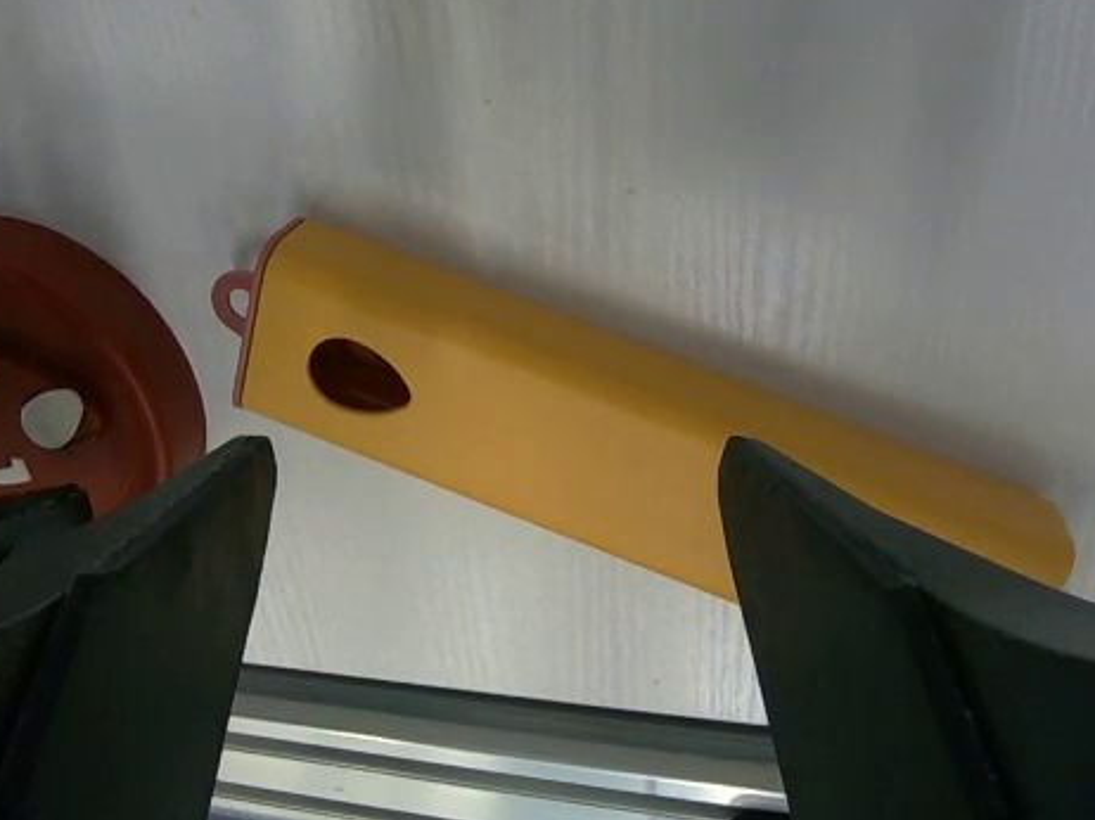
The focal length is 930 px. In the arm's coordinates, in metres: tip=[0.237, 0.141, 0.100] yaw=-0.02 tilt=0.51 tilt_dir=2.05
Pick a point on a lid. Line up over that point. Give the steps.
Lid: at (24, 373)
Going straight down, the gripper lands at: (592, 267)
Error right in the image ≈ -0.161 m
Error up in the image ≈ -0.038 m
Image right, in the arm's axes = (cos(yaw), sin(yaw)) = (cos(-0.02), sin(-0.02)) = (1.000, -0.020)
Image up, in the arm's axes = (-sin(yaw), cos(yaw)) = (0.020, 1.000)
Move = error right × image right + error up × image up = -0.161 × (1.000, -0.020) + (-0.038) × (0.020, 1.000) = (-0.162, -0.035) m
Goal = tip + move = (0.237, 0.141) + (-0.162, -0.035) = (0.075, 0.106) m
Distance to move = √((-0.162)² + (-0.035)²) = 0.166 m
Already lined up (within 0.02 m)? 0.166 ≥ 0.02, so no
